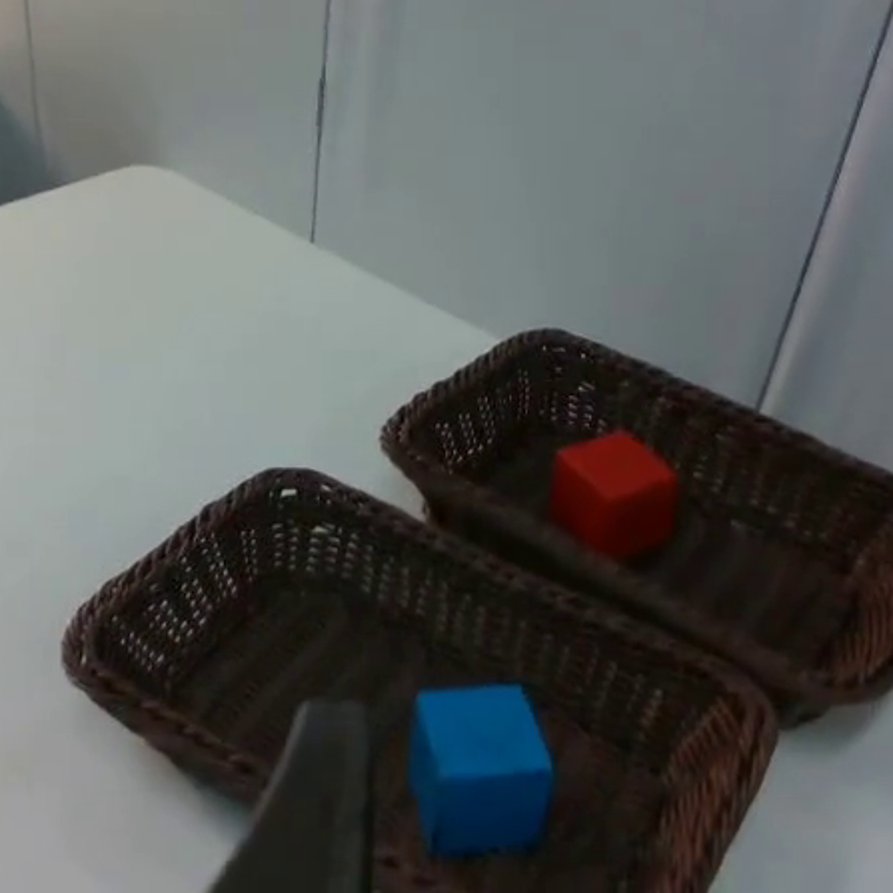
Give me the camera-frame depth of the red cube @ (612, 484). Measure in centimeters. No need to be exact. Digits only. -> 67
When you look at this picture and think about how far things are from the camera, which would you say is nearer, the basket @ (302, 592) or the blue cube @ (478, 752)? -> blue cube
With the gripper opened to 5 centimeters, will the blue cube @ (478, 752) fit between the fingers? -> no
